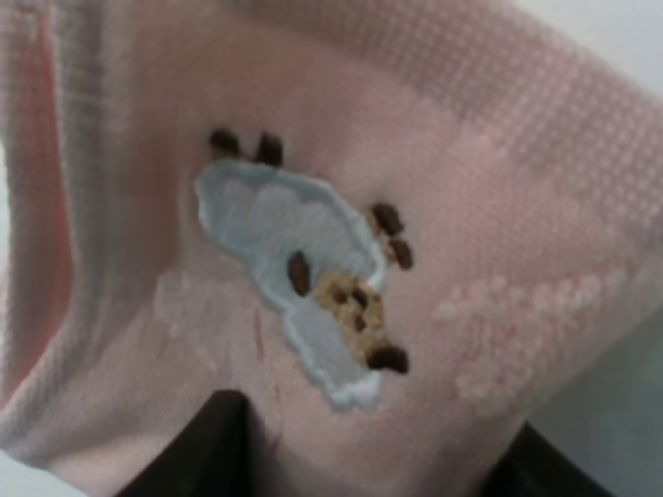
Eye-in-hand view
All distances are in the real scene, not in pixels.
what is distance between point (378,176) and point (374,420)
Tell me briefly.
3.2cm
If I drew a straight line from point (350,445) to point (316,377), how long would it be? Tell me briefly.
About 1.0cm.
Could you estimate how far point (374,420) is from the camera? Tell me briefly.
Looks like 8.2cm.
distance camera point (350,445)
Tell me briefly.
Depth: 8.4cm.
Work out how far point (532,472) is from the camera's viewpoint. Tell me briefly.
The camera is 7.2cm from point (532,472).
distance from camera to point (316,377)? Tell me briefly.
About 8.7cm.
